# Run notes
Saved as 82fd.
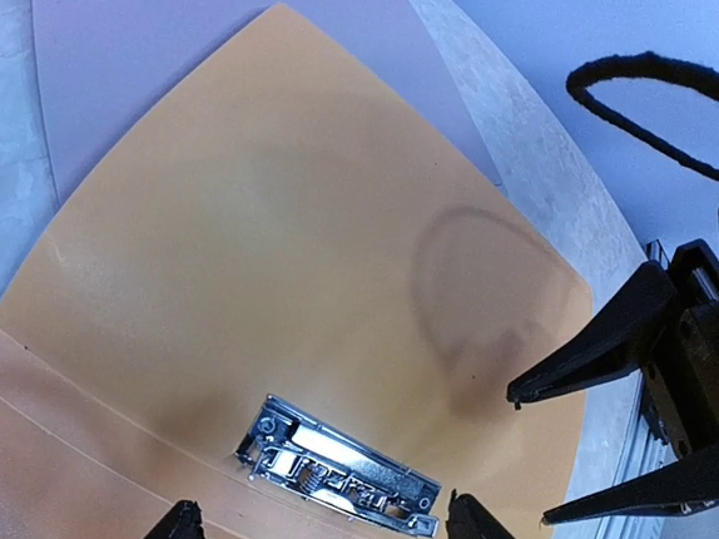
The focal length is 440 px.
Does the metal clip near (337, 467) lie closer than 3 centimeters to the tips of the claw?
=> No.
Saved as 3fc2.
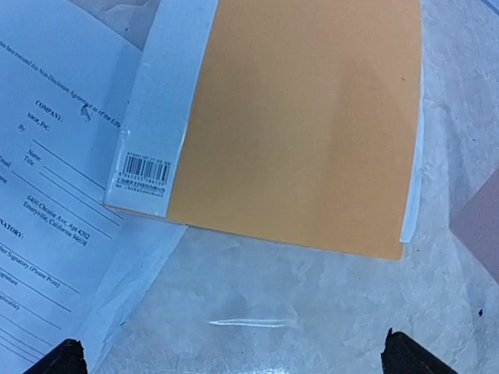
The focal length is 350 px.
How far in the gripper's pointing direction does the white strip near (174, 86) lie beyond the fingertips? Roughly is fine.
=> 14 centimeters.
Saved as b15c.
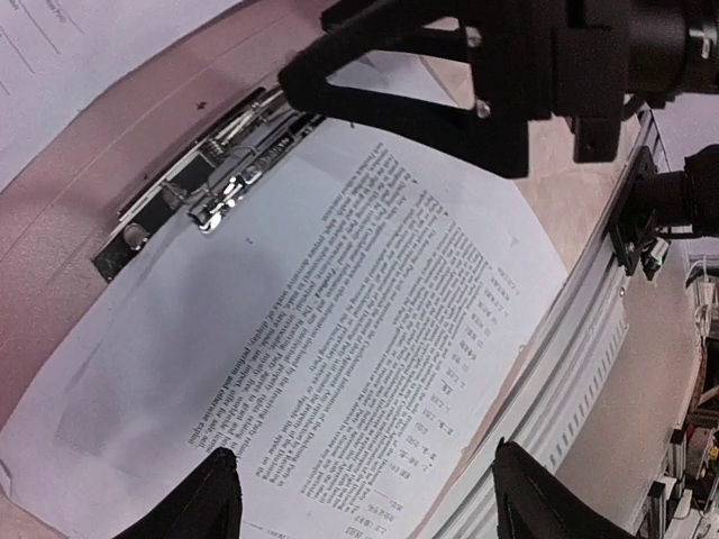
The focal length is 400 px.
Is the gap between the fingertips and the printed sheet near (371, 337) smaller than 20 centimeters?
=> Yes.
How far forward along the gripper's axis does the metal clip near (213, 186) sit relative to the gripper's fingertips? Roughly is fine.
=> 8 centimeters.
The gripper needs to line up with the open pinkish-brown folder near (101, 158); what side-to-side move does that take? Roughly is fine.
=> Left by 10 centimeters.
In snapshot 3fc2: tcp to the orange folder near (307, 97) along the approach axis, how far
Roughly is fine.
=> 17 centimeters.
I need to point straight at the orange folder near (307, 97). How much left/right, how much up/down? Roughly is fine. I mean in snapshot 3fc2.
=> Right by 5 centimeters / up by 4 centimeters.
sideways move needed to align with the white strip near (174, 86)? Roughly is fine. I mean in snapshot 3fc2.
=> Left by 3 centimeters.
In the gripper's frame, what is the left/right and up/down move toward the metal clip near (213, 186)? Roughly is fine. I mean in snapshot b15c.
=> Left by 6 centimeters / up by 5 centimeters.
